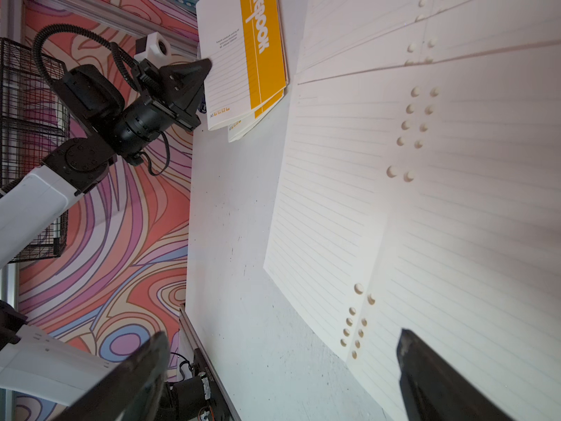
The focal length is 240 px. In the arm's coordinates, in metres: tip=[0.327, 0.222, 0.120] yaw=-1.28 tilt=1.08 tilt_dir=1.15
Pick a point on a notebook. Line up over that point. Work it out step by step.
Notebook: pixel (238, 25)
Spot straight below the gripper: (415, 308)
Offset right in the image ≈ -0.205 m
Offset up in the image ≈ 0.334 m
Image right, in the arm's axes = (cos(yaw), sin(yaw)) = (cos(-1.28), sin(-1.28)) = (0.287, -0.958)
Image up, in the arm's axes = (-sin(yaw), cos(yaw)) = (0.958, 0.287)
Move = offset right · image right + offset up · image up = -0.205 · (0.287, -0.958) + 0.334 · (0.958, 0.287) = (0.261, 0.292) m
Target = tip + move = (0.327, 0.222) + (0.261, 0.292) = (0.588, 0.514) m
Distance to move = √(0.261² + 0.292²) = 0.392 m
Already lined up (within 0.02 m)? 0.392 ≥ 0.02, so no
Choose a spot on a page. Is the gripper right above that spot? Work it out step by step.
Page: pixel (502, 274)
Spot straight below the gripper: (415, 308)
Offset right in the image ≈ 0.046 m
Offset up in the image ≈ 0.025 m
Image right, in the arm's axes = (cos(yaw), sin(yaw)) = (cos(-1.28), sin(-1.28)) = (0.287, -0.958)
Image up, in the arm's axes = (-sin(yaw), cos(yaw)) = (0.958, 0.287)
Move = offset right · image right + offset up · image up = 0.046 · (0.287, -0.958) + 0.025 · (0.958, 0.287) = (0.037, -0.037) m
Target = tip + move = (0.327, 0.222) + (0.037, -0.037) = (0.364, 0.185) m
Distance to move = √(0.037² + (-0.037)²) = 0.052 m
Lined up (within 0.02 m)? 0.052 ≥ 0.02, so no
